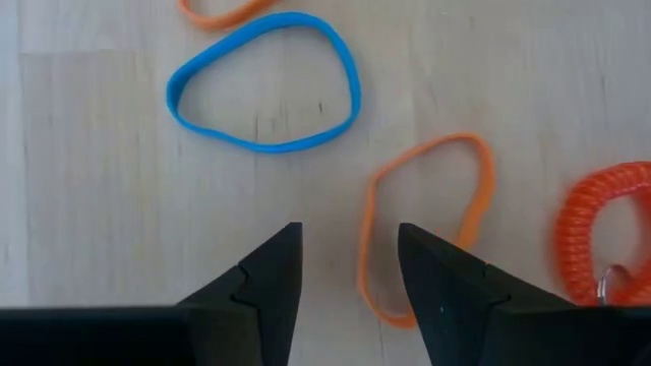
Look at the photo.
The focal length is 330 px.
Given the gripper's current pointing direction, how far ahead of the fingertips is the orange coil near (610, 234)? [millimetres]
10

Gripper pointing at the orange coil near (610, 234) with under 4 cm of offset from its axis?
no

